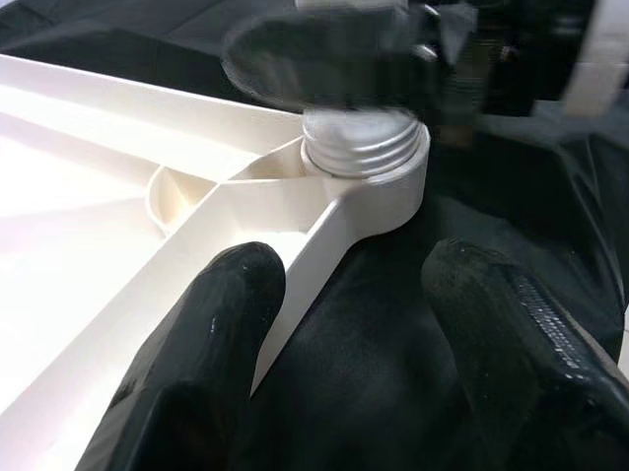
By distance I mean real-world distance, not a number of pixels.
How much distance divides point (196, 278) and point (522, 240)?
145 millimetres

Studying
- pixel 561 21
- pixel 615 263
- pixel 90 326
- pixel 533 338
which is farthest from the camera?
pixel 615 263

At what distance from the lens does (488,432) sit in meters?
0.073

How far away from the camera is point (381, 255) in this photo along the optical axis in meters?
0.178

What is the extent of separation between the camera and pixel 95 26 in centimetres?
36.7

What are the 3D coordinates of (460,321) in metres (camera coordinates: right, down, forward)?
(0.030, 0.018, 0.082)

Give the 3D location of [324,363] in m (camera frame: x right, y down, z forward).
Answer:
(0.004, 0.048, 0.151)

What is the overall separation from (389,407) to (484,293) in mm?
84

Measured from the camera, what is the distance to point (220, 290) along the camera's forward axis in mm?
71

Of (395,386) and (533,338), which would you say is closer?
(533,338)

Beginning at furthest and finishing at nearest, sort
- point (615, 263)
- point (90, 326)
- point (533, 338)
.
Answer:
point (615, 263), point (90, 326), point (533, 338)

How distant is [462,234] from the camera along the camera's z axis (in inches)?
6.99

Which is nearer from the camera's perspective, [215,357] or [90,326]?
[215,357]

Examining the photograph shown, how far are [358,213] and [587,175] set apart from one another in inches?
4.41

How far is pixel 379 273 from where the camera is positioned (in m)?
0.173

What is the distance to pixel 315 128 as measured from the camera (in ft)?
0.470

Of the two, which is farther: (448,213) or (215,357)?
(448,213)

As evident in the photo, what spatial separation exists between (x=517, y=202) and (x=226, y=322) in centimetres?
16.1

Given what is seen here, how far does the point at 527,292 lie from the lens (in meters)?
0.066

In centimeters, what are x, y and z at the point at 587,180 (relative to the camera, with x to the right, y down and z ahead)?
(12.5, -2.5, 18.3)

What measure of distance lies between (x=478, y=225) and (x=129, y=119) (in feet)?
0.659

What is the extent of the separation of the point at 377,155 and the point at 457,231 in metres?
0.063

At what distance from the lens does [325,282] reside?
17.4 centimetres
